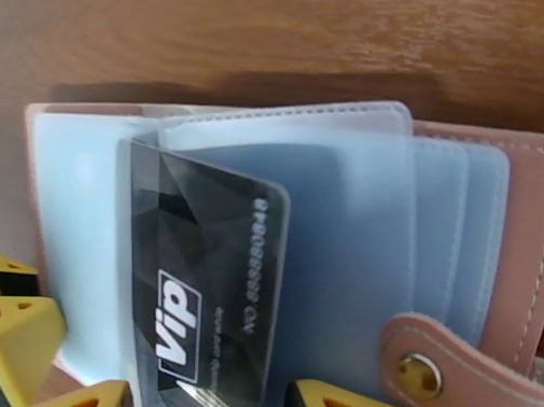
Is a small rightward camera yaw a good way to centre the pink card holder @ [534, 237]?
a) yes b) no
=> a
Moving sideways at a steady speed, the pink card holder @ [534, 237] would exit the picture slowest by heading which way, right or left?
a) left b) right
=> a
